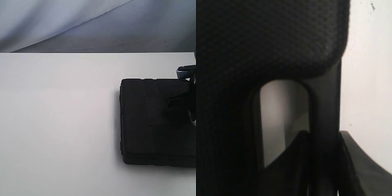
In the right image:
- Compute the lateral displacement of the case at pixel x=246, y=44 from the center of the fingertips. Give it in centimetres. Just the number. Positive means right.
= -2.8
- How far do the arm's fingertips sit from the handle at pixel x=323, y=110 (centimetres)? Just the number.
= 3.5
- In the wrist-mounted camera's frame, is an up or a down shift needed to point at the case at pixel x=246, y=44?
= up
